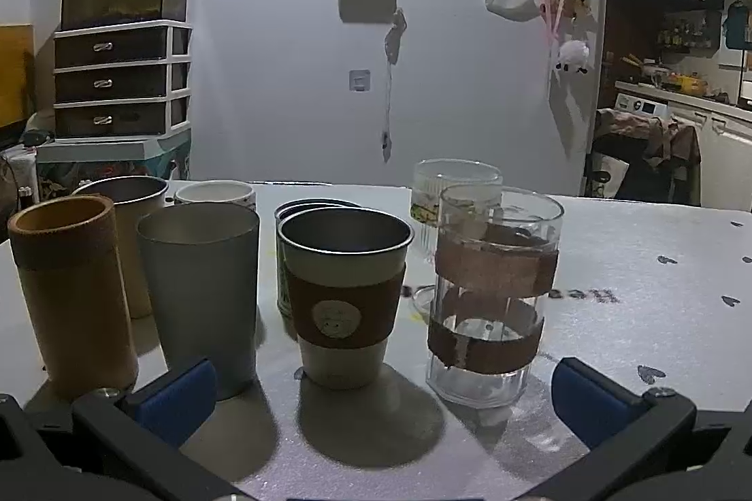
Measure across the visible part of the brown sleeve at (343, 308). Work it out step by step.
True size ≈ 6.5 cm
Edges: (291, 308), (396, 309)
Apparent size = sqrt((396 - 291)^2 + (309 - 308)^2) = 105 px
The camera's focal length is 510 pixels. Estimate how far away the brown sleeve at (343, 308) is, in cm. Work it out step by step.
Distance = focal length * true size / apparent size = 510 * 6.5 / 105 = 31.6 cm
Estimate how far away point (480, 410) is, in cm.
31.7
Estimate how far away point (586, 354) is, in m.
0.380
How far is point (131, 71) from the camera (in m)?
1.072
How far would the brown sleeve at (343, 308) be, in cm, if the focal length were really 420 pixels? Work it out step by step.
Distance = focal length * true size / apparent size = 420 * 6.5 / 105 = 26.0 cm
